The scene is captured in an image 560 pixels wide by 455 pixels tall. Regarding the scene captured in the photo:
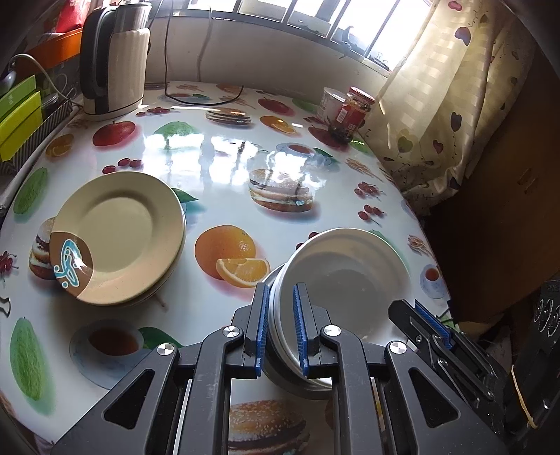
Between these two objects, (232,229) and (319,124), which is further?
(319,124)

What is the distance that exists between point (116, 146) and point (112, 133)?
0.05 m

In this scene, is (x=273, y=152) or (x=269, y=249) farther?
(x=273, y=152)

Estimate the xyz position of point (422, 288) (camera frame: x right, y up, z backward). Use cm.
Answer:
(23.8, -8.9, -28.8)

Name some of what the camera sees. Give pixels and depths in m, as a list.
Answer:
- white bowl (350, 280): 0.156 m
- table (227, 168): 0.289 m

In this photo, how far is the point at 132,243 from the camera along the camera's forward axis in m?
0.16

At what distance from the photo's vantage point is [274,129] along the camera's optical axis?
0.40m

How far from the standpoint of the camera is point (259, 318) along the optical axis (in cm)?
8.8

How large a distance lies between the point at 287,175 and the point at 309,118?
280mm

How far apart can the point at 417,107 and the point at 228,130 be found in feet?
1.74

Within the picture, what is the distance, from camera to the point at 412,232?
0.36m

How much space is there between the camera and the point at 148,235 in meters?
0.17

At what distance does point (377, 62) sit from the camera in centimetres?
49.4

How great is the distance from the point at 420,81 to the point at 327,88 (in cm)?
29.0

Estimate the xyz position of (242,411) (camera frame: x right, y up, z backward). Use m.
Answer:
(-0.031, -0.152, -0.136)

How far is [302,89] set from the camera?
0.56 metres

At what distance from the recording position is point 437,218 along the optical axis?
821mm

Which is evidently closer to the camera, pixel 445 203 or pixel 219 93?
pixel 219 93
